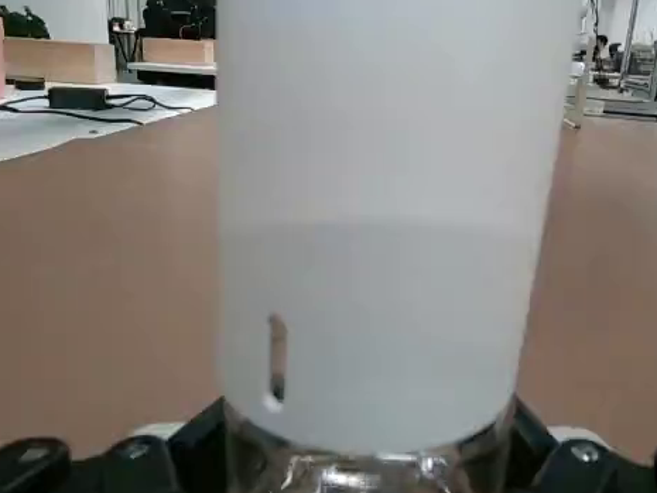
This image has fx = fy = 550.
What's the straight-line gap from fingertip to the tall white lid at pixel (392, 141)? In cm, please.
The gap is 9.6 cm.
